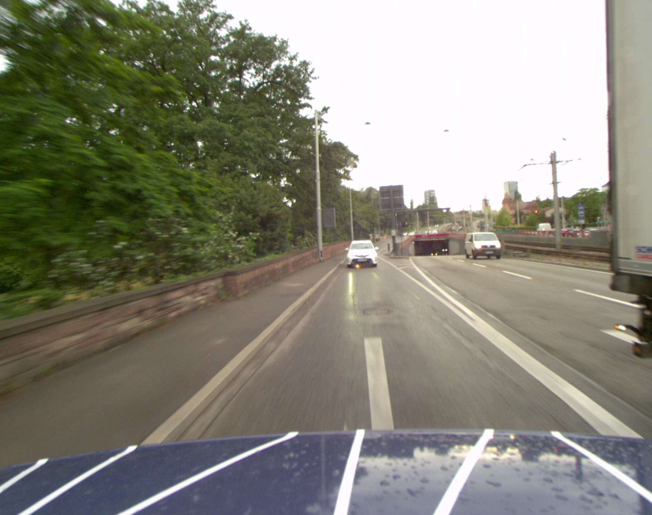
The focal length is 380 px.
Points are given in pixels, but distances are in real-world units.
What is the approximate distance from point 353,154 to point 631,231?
62242mm

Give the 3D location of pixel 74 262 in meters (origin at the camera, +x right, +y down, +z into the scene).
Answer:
(-5.04, 0.09, 8.28)

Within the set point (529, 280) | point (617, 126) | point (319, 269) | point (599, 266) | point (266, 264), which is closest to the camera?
point (617, 126)

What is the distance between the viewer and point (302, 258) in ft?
69.8

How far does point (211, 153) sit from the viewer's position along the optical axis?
929 inches

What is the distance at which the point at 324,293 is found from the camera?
12.1 meters

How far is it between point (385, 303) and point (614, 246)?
6393 millimetres

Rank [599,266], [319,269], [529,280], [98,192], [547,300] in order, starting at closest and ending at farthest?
[599,266]
[547,300]
[98,192]
[529,280]
[319,269]

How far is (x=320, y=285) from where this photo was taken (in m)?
13.4

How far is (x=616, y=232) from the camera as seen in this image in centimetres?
294

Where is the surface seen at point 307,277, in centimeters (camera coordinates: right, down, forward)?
(-69, 86, 1643)

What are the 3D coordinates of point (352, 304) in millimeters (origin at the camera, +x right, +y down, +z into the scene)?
(746, 1194, 9793)

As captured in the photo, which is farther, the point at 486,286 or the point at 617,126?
the point at 486,286

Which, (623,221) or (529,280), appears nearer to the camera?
(623,221)

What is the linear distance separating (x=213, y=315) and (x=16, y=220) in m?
4.40

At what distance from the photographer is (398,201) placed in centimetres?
4698

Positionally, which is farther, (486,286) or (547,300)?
(486,286)

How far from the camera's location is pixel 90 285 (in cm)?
848

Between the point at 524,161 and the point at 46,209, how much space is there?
31.6 metres

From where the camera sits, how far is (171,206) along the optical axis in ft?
33.4

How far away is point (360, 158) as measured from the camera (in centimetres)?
6472

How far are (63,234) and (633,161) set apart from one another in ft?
34.2

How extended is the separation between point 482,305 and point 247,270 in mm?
7142
